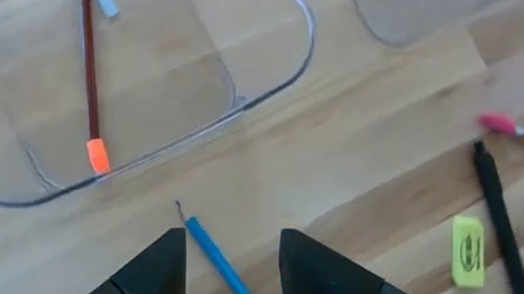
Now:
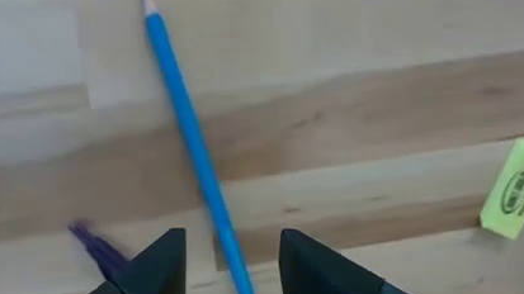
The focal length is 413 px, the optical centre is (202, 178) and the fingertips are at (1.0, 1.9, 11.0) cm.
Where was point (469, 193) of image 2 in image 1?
[438, 264]
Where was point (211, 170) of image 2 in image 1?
out of view
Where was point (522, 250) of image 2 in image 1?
[491, 293]
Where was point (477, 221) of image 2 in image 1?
[452, 281]
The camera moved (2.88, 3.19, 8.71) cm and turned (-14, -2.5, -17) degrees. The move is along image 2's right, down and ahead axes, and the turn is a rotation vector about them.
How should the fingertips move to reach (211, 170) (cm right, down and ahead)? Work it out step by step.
In image 1: out of view, so can't triangulate
Depth: about 19.8 cm
Right of the camera = (x - centre x) * depth / focal length = (211 - 202) * 19.8 / 413 = 0.4 cm
Down from the camera = (y - centre y) * depth / focal length = (170 - 178) * 19.8 / 413 = -0.4 cm
From the fingertips = (right, down, depth) - fingertips = (0.4, -0.4, 19.8) - (1.0, 1.9, 11.0) = (-0.6, -2.3, 8.8) cm
If I closed now, would that point be between the fingertips? no
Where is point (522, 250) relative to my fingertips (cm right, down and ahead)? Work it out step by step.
In image 1: (491, 293)
Lens distortion: small
With the camera's turn undone = (491, 293) rotated by (14, 2.5, 17) degrees = (469, 271)
Parallax in x = 469 - 522 = -53 px
Pixels from centre = 469 - 202 = 267 px
Depth = (focal length * move right - pixels from centre * move ahead) / parallax = (413 * 2.88 - 267 * 8.71) / (-53) = (1189.44 - 2325.57) / (-53) = -1136.13 / (-53) = 21.4 cm
Right of the camera: about 16.8 cm
Down from the camera: about 3.8 cm
From the fingertips = (right, down, depth) - fingertips = (16.8, 3.8, 21.4) - (1.0, 1.9, 11.0) = (15.8, 1.9, 10.4) cm
If I closed now, would that point be between the fingertips? no
